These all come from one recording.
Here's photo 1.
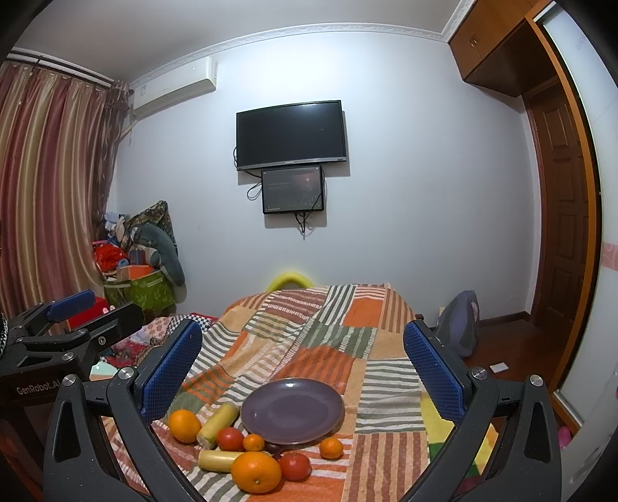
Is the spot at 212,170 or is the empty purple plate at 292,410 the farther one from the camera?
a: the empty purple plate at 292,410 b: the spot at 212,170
b
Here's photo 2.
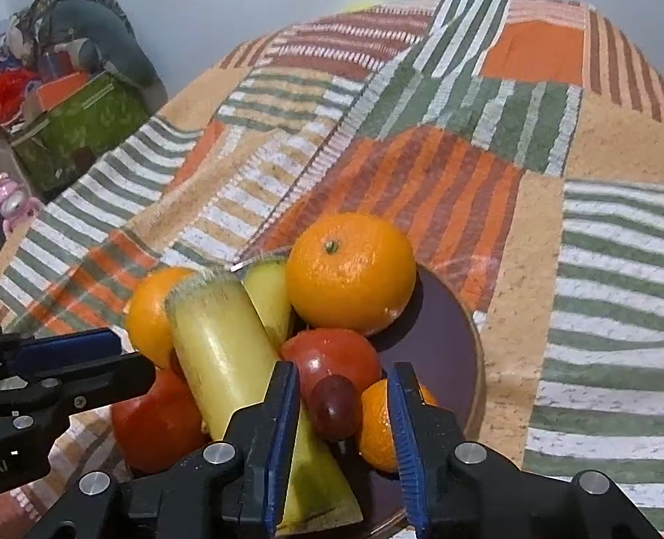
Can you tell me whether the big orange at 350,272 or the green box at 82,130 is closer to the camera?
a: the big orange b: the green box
a
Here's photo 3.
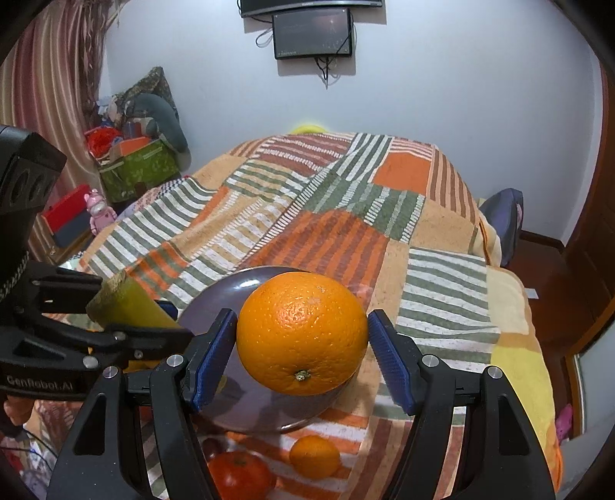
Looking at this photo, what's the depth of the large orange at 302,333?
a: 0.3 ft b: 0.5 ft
a
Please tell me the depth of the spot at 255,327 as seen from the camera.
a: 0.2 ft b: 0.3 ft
b
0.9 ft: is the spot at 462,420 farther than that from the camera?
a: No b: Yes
a
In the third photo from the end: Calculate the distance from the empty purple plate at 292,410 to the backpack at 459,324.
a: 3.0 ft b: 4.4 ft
b
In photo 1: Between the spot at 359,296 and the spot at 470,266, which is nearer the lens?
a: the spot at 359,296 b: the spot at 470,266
a
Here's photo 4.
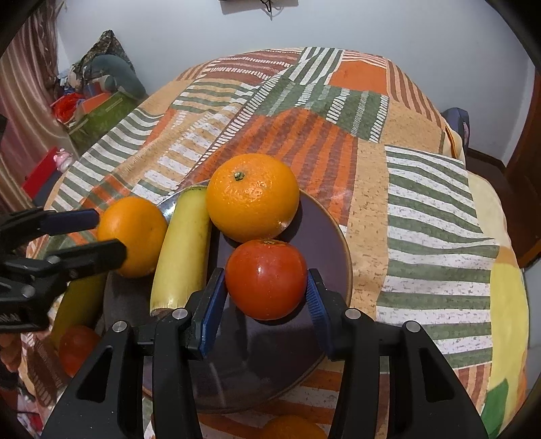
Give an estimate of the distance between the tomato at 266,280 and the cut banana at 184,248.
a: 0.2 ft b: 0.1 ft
a
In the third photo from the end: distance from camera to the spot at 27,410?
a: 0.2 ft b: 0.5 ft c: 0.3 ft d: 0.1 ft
c
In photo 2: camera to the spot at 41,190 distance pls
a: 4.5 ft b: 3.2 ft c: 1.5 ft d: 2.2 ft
a
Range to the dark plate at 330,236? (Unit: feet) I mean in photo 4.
0.5 ft.
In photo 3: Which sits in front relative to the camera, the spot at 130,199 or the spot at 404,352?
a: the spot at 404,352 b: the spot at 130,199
a
